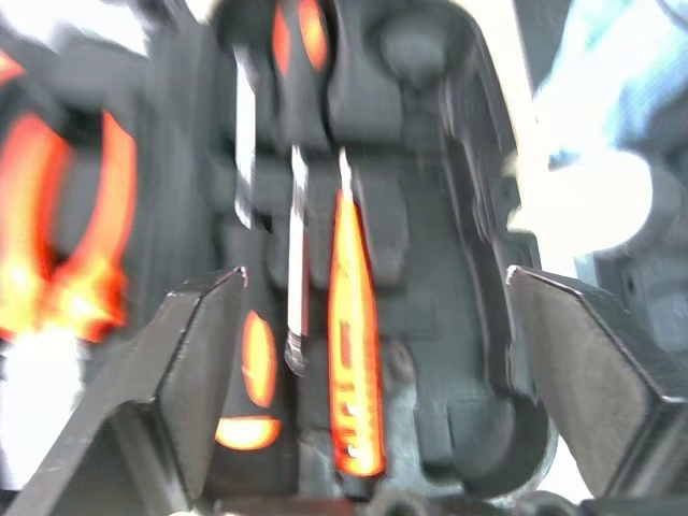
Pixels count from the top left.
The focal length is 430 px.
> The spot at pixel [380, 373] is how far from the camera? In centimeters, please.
about 16.1 centimeters
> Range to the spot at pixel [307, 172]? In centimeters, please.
about 18.2 centimeters
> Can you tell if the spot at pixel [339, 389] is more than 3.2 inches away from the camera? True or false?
true
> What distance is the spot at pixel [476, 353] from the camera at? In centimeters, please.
about 18.1 centimeters
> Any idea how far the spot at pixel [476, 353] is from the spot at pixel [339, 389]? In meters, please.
about 0.064 meters
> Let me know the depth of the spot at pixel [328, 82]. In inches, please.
about 8.0 inches
